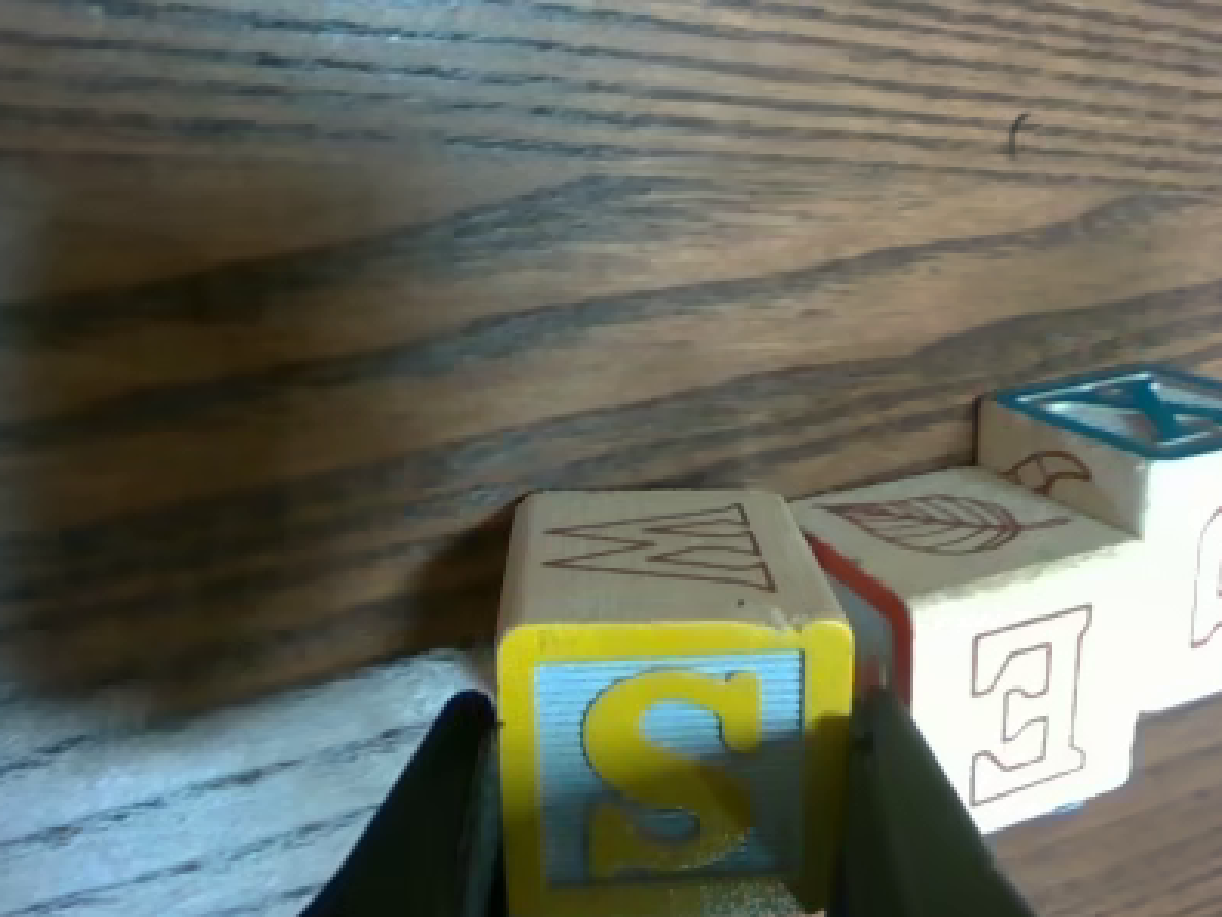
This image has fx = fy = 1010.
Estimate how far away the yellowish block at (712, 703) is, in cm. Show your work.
Physical span ≈ 2.9 cm
Edges: (502, 710), (847, 700)
Apparent span = √((847 − 502)² + (710 − 700)²) = 345 px
Distance = focal length × physical span ÷ apparent span = 1010 × 2.9 ÷ 345 = 8.5 cm
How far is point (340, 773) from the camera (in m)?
0.109
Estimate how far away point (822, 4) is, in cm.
10.9
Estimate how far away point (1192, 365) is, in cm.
14.2
